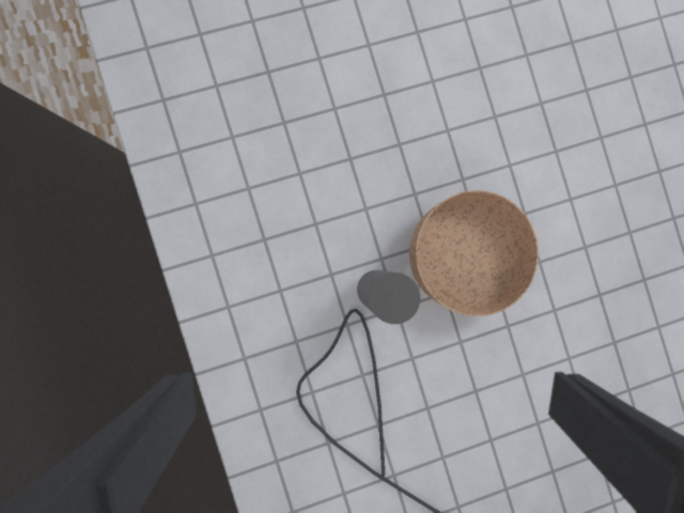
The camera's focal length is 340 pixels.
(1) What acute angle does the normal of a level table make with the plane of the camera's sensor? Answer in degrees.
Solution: 86°
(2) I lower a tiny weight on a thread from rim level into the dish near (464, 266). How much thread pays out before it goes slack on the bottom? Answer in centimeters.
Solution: 2.7 centimeters
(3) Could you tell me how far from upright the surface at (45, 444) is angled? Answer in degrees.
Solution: 0°
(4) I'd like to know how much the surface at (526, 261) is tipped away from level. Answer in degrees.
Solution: 86°
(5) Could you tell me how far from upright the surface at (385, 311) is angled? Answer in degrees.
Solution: 90°
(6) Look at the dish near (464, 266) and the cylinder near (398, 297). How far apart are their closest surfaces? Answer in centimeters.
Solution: 1.7 centimeters
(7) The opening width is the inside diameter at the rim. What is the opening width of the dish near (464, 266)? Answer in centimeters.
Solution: 10.9 centimeters
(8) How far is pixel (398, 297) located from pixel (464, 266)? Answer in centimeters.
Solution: 11.3 centimeters
